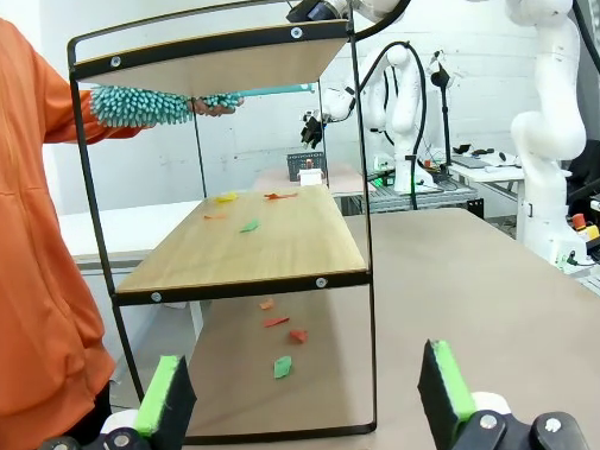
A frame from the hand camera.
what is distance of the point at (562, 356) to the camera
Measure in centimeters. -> Around 42.0 centimeters.
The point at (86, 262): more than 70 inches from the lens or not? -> No.
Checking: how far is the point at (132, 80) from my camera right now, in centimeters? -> Around 33.0 centimeters.
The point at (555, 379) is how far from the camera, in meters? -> Around 0.384 meters.
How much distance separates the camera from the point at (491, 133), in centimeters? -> Around 355.7 centimeters.
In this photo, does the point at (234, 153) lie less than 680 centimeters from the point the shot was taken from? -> Yes.
